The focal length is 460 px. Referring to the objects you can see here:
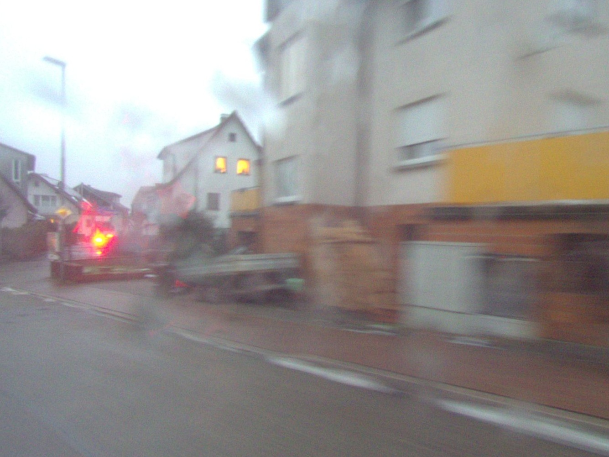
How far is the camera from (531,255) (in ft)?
19.2

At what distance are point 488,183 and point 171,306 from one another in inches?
320

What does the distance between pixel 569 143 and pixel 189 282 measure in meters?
9.92

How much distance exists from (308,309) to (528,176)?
5.54 m

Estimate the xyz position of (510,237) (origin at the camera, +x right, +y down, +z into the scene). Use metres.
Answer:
(2.95, 0.12, 6.26)

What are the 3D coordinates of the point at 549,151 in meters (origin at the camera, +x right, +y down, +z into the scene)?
(3.43, -1.04, 6.07)

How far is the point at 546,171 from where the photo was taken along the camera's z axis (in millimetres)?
6076

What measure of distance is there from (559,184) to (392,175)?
4.79 m

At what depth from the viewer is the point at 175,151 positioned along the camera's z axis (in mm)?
30839

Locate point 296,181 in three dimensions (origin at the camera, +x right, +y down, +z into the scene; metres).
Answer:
(-0.17, -1.16, 11.64)

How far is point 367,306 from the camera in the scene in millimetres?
9522

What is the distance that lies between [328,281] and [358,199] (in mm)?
2445

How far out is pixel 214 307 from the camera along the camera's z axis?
421 inches

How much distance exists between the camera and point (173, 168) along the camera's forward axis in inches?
1212

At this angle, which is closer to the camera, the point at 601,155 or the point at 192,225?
the point at 601,155

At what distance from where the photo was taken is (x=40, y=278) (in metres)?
21.2

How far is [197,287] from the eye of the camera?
39.0ft

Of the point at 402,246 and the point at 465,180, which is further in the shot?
the point at 402,246

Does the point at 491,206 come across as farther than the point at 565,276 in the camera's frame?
Yes

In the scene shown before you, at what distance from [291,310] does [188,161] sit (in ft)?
76.0

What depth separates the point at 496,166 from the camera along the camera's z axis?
669cm

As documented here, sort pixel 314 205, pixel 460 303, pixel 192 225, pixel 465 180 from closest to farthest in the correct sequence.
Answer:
1. pixel 460 303
2. pixel 465 180
3. pixel 314 205
4. pixel 192 225

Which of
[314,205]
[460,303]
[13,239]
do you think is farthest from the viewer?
[13,239]
